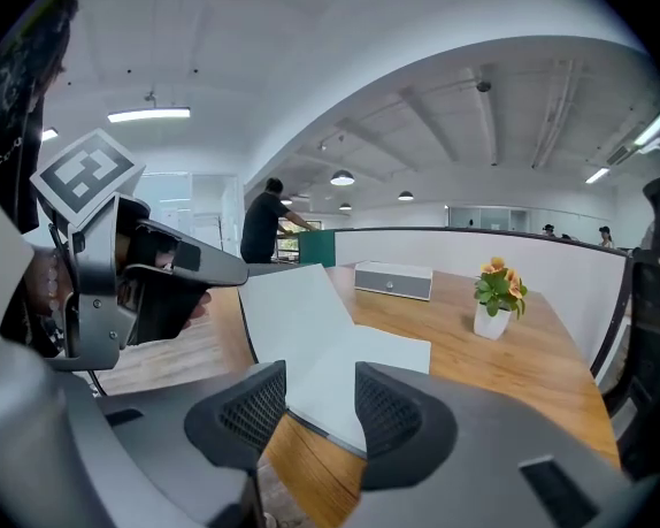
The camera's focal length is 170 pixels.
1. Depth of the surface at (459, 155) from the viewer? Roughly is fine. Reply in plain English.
Its depth is about 3.9 meters.
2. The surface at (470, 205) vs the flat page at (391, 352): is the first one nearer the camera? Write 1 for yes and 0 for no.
0
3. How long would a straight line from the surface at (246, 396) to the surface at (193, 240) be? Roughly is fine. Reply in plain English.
It's about 0.1 meters.
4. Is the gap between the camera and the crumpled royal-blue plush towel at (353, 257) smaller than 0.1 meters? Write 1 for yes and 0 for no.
I can't find the crumpled royal-blue plush towel in this picture.
